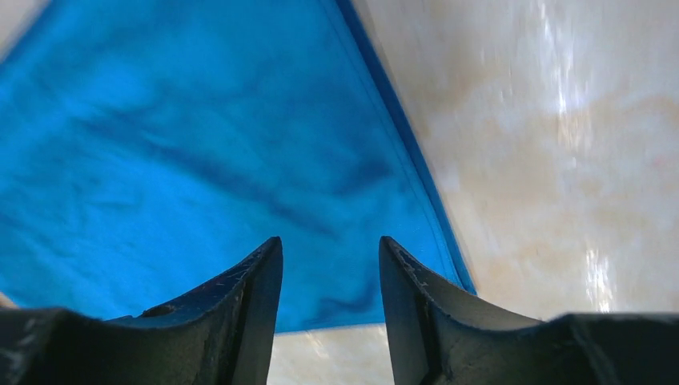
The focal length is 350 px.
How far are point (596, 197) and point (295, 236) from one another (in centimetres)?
15.2

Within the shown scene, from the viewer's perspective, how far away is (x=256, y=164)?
190 millimetres

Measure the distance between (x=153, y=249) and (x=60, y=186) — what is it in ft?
0.270

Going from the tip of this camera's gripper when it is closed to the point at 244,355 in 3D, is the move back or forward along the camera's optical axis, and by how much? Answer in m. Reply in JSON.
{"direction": "back", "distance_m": 0.064}

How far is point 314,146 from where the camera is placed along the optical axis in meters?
0.174

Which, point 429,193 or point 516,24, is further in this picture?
point 429,193

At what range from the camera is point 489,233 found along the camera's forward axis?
0.172 meters

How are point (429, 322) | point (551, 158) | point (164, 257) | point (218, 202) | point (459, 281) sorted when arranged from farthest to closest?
point (164, 257) → point (218, 202) → point (459, 281) → point (551, 158) → point (429, 322)

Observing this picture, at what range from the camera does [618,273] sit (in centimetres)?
16.3

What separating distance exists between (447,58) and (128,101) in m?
0.172

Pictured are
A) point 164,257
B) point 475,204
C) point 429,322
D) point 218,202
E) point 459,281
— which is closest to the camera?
point 429,322

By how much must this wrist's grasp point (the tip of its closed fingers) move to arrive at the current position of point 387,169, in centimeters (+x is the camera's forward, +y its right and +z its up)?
(1.9, 2.7, 3.3)

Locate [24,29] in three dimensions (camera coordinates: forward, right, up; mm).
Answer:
(190, -175, 92)

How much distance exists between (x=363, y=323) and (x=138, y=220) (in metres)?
0.177

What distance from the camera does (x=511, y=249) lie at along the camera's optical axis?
17.3 cm

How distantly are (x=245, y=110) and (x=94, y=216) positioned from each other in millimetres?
177

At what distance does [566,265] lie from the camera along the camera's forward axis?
6.67 inches

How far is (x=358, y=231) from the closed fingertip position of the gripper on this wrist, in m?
0.046

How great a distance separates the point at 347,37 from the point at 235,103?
2.66 inches

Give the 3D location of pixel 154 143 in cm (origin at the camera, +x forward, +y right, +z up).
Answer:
(20.4, -11.0, 3.1)

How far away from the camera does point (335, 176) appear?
17.9 centimetres

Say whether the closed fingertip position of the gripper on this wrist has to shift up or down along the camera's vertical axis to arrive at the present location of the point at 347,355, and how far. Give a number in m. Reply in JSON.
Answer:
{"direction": "down", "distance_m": 0.102}

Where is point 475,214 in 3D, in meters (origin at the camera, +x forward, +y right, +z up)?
(0.169, 0.066, -0.010)

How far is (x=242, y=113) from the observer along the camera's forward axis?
17.6 centimetres

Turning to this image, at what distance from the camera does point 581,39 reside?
122 millimetres

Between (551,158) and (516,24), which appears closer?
(516,24)
